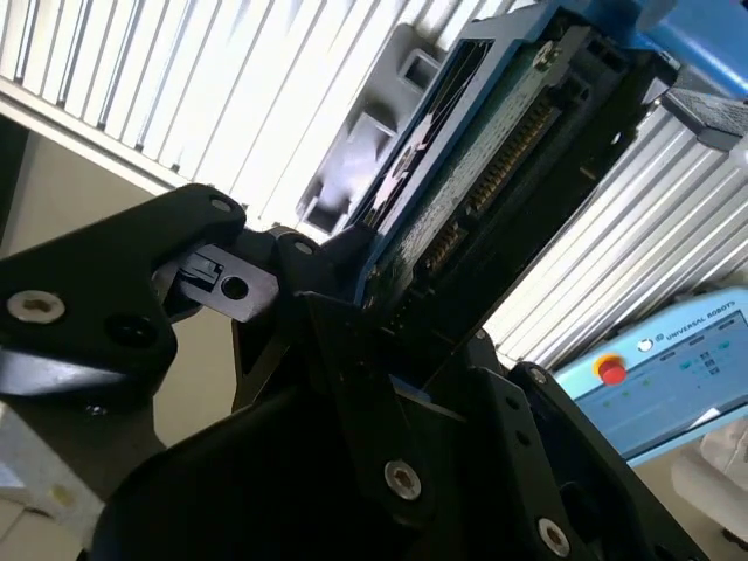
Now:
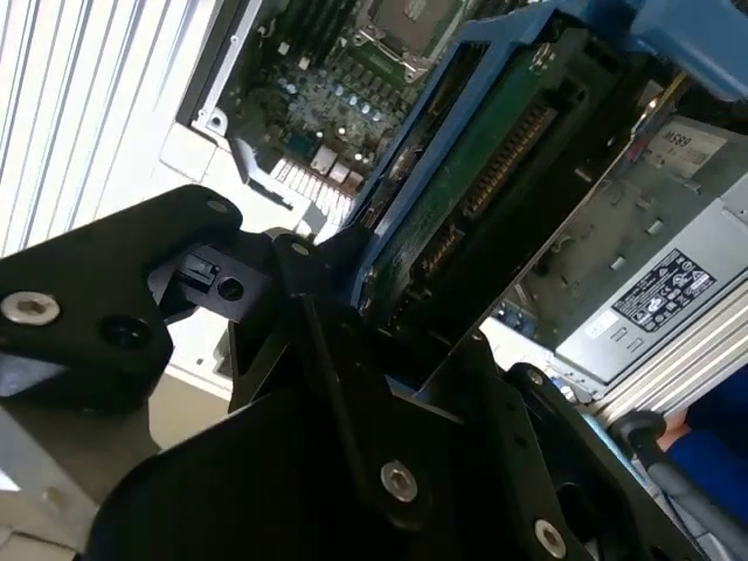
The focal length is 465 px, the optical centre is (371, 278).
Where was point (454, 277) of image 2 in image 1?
moved
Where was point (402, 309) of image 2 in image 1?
moved
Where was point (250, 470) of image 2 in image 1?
on the gripper
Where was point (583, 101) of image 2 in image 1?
moved
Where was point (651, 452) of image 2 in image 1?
out of view
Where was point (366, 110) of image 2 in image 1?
out of view
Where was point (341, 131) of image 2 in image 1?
out of view
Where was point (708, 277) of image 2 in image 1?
out of view
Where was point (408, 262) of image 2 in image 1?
moved
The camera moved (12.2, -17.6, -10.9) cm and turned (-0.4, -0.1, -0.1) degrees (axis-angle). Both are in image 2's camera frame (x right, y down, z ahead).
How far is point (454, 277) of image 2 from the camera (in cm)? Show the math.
Same point in image 1: it moved, so can't triangulate
Estimated depth ≈ 11.1 cm
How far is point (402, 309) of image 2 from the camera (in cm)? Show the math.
Same point in image 1: it moved, so can't triangulate
Estimated depth ≈ 11.5 cm
